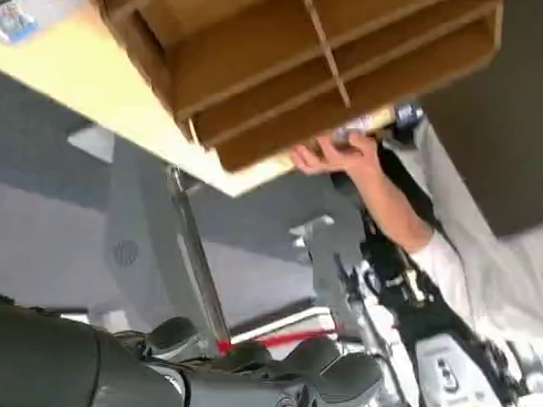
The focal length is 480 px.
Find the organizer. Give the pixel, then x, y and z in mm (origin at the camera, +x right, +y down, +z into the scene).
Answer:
(311, 44), at (23, -95, 287)

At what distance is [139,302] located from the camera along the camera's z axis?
1488 millimetres

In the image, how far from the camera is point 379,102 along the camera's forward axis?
32.0 centimetres

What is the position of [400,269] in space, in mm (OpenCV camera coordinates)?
(608, 312, 2293)

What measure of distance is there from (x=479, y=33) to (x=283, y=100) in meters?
0.14

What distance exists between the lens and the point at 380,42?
11.87 inches

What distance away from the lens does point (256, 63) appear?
0.29 m

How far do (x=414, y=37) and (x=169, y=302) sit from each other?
4.267ft

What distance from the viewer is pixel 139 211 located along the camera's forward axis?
1.58m

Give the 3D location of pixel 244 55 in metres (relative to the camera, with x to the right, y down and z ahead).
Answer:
(-0.017, -0.092, 0.299)

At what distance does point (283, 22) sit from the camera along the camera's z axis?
0.983ft

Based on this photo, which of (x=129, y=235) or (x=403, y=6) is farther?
(x=129, y=235)

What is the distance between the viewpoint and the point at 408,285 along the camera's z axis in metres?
2.25

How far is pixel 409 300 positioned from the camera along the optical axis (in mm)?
2192

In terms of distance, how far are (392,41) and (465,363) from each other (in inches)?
77.82

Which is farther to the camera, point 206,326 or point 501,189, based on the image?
point 206,326

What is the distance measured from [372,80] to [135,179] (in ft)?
4.59

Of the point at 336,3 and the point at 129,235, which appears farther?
the point at 129,235
